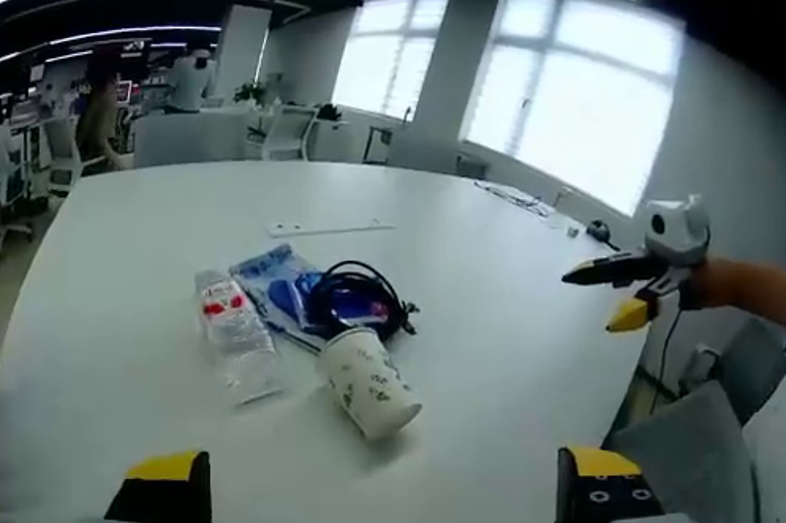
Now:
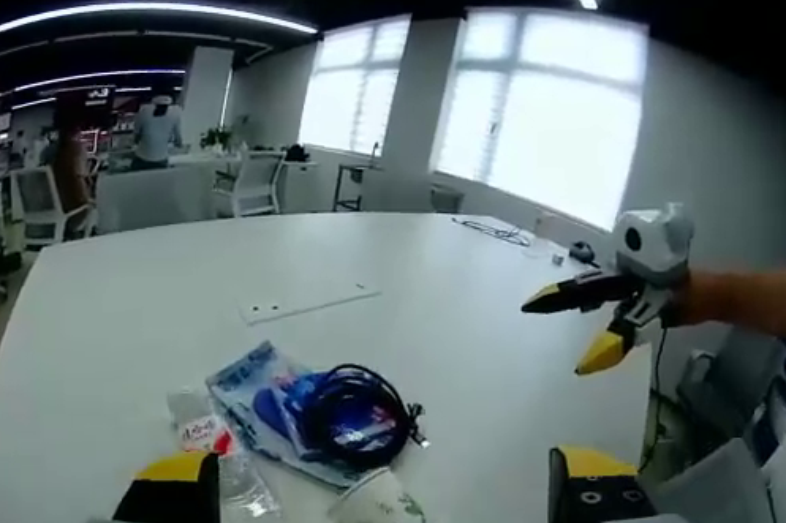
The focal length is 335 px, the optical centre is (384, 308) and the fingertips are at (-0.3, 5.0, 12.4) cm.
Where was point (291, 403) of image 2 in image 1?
[301, 284]
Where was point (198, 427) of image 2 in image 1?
[219, 288]
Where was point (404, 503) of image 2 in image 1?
[383, 356]
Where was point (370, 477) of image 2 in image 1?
[355, 331]
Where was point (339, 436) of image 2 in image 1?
[338, 317]
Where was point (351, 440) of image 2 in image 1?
[348, 321]
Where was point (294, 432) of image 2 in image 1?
[301, 309]
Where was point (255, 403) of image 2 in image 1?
[270, 290]
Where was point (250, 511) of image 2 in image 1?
[253, 356]
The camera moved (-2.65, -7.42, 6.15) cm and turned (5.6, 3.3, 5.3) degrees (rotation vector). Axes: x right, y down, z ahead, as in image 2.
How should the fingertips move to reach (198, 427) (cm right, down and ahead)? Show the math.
Same point in image 1: (219, 288)
Lens distortion: too large to triangulate
Depth by eye ≈ 23.7 cm
Right of the camera ≈ -15.6 cm
Down from the camera ≈ 10.0 cm
From the fingertips = (right, down, depth) − fingertips = (-15.6, 10.0, 23.7) − (-0.3, 5.0, 12.4) = (-15.3, 5.0, 11.3) cm
Between the fingers? no
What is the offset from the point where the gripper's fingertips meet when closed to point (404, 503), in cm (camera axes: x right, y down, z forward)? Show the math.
Same point in image 1: (383, 356)
Lens distortion: too large to triangulate
Depth by eye ≈ 21.5 cm
Right of the camera ≈ 1.5 cm
Down from the camera ≈ 14.3 cm
From the fingertips = (right, down, depth) − fingertips = (1.5, 14.3, 21.5) − (-0.3, 5.0, 12.4) = (1.8, 9.3, 9.1) cm
Between the fingers? no
